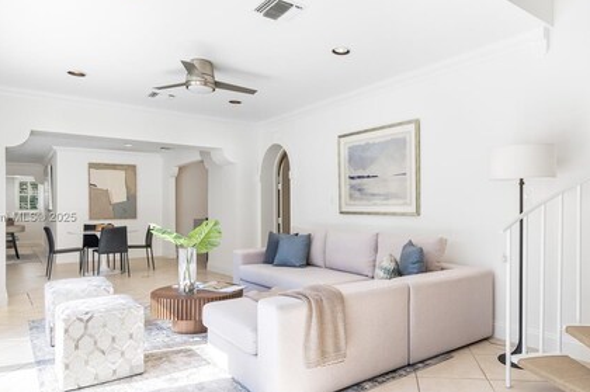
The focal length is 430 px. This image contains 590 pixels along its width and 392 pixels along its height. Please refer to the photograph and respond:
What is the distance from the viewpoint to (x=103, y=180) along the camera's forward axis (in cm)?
955

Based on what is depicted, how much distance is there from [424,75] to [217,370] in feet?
10.8

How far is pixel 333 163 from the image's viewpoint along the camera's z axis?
18.2 feet

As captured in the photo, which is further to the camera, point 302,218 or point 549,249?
point 302,218

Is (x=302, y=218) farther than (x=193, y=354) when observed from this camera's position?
Yes

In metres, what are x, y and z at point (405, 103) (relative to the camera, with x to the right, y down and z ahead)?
(1.19, -0.98, 4.49)

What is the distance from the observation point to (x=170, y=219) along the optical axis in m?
9.97

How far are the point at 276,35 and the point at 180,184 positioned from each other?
7.08 meters

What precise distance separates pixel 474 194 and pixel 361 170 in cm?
160

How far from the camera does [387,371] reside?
9.05ft

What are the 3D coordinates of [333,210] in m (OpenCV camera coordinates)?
(0.53, 0.19, 5.58)

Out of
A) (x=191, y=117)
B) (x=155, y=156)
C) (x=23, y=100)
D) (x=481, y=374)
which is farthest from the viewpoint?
(x=155, y=156)

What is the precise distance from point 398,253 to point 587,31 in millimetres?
2331

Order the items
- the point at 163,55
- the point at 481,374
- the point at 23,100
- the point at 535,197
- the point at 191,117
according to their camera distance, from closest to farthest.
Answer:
the point at 481,374 < the point at 535,197 < the point at 163,55 < the point at 23,100 < the point at 191,117

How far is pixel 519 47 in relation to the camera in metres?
3.38

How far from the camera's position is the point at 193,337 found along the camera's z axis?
12.2 feet

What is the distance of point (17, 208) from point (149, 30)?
11545mm

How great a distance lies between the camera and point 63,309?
2.91 m

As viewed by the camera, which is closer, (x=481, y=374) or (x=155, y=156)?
(x=481, y=374)

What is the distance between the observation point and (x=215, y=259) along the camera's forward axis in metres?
7.67

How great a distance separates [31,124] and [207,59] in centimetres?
273

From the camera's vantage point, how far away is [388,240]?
4.16 m

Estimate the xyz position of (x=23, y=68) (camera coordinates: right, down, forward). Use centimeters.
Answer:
(-266, -125, 467)
